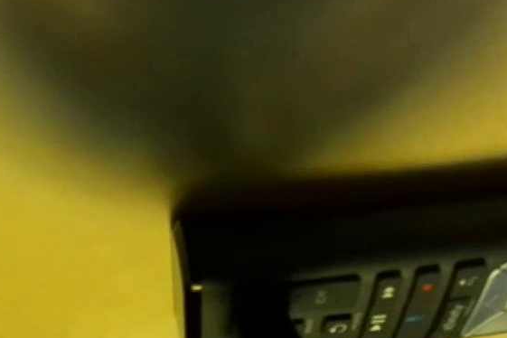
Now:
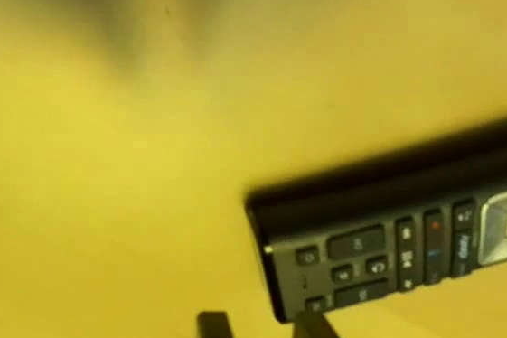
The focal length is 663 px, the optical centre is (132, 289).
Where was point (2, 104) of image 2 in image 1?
out of view
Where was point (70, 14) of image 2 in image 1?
out of view
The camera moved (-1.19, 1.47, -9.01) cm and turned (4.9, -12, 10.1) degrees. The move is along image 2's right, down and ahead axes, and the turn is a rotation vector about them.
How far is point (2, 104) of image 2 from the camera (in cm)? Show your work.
In image 1: out of view, so can't triangulate
Depth: about 21.8 cm
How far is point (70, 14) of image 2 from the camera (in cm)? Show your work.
In image 1: out of view, so can't triangulate
Depth: about 20.1 cm
